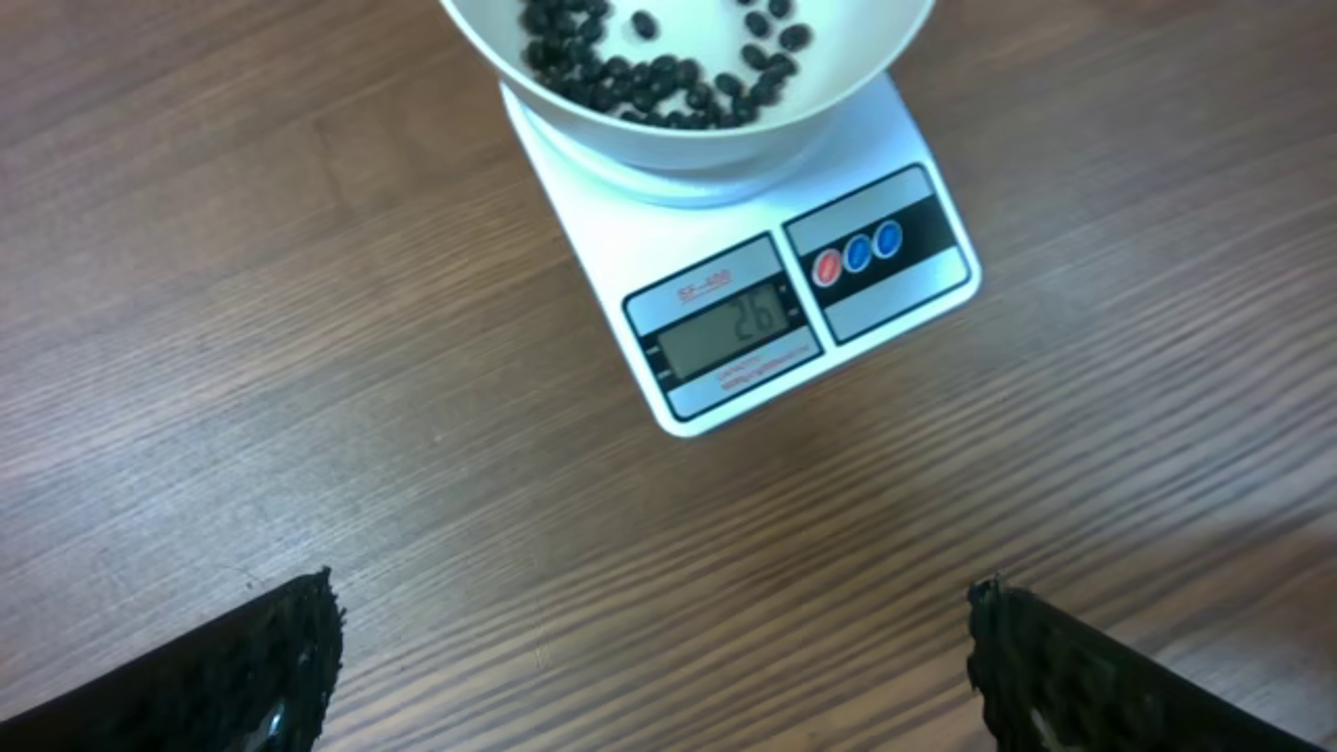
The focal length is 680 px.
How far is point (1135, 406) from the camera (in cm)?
30.3
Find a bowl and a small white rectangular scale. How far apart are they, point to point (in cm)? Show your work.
Bowl: at (865, 30), depth ≈ 23.4 cm
Small white rectangular scale: at (755, 289), depth ≈ 27.4 cm
Offset in the image plane ≈ 9.2 cm
Depth offset = 27.4 - 23.4 = 4.0 cm
Distance = sqrt(offset in the image plane^2 + depth offset^2) = sqrt(9.2^2 + 4.0^2) = 10.0 cm
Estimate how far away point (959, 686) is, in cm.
28.6
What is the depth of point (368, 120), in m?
0.291
